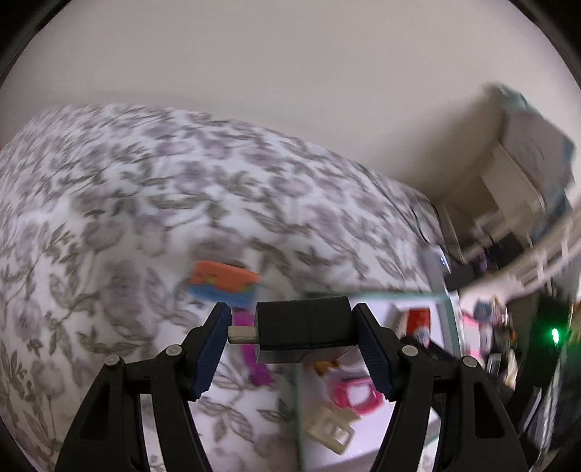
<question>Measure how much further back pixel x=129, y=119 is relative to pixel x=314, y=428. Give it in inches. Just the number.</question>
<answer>6.0</answer>
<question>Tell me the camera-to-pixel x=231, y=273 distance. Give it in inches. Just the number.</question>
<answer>8.8</answer>
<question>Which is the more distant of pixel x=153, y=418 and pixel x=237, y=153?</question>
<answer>pixel x=237, y=153</answer>
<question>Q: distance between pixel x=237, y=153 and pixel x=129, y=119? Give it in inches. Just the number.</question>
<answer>10.3</answer>
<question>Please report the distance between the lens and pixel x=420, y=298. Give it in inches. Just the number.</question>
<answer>11.6</answer>
